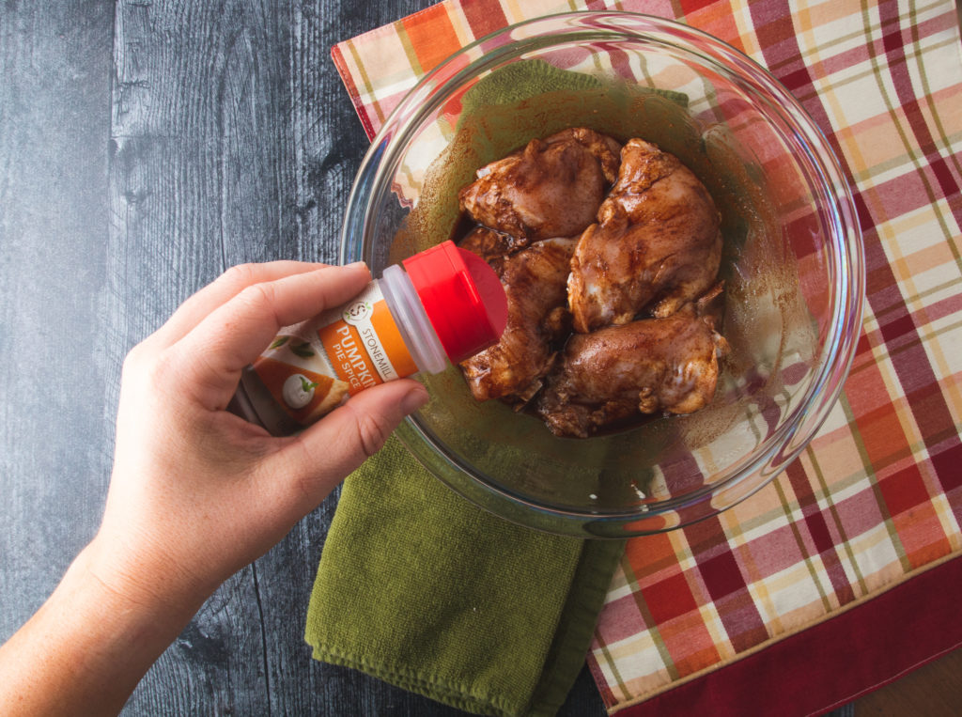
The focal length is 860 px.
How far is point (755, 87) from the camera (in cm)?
38.3
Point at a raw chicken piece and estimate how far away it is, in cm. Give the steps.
Pixel: (644, 243)
Edges: (585, 332), (685, 166)
Span in the image = sqrt((685 - 585)^2 + (332 - 166)^2) = 194 px
Real span: about 8.4 cm
Depth = focal length * real span / span in the image = 860 * 8.4 / 194 = 37.2 cm
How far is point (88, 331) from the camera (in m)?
0.47
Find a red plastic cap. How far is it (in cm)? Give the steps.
Pixel: (458, 299)
Edges: (431, 247), (486, 348)
Span in the image = sqrt((486 - 431)^2 + (348 - 247)^2) = 115 px
Real span: about 4.0 cm
Depth = focal length * real span / span in the image = 860 * 4.0 / 115 = 29.9 cm
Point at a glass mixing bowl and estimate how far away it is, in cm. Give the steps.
Pixel: (756, 271)
Edges: (541, 21), (721, 509)
Span in the image = sqrt((721 - 541)^2 + (509 - 21)^2) = 520 px
Real span: about 24.1 cm
Depth = focal length * real span / span in the image = 860 * 24.1 / 520 = 39.9 cm
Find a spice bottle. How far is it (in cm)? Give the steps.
Pixel: (377, 337)
Edges: (233, 409), (496, 278)
Span in the image = sqrt((496 - 233)^2 + (409 - 278)^2) = 294 px
Real span: about 10.5 cm
Depth = focal length * real span / span in the image = 860 * 10.5 / 294 = 30.7 cm
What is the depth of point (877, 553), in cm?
44.6
